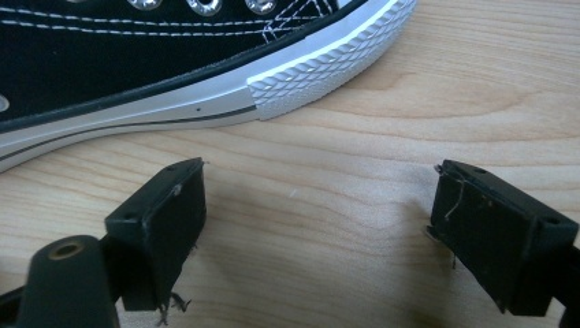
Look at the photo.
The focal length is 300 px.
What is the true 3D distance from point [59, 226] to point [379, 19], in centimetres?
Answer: Estimated: 12.9 cm.
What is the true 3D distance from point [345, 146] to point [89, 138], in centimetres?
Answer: Estimated: 9.8 cm.
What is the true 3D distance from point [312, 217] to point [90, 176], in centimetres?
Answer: Estimated: 8.4 cm.
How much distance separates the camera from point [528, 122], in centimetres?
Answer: The depth is 12.4 cm.
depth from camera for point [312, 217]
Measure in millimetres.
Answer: It's 104 mm away.
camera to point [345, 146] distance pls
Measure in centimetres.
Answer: Depth: 11.7 cm.
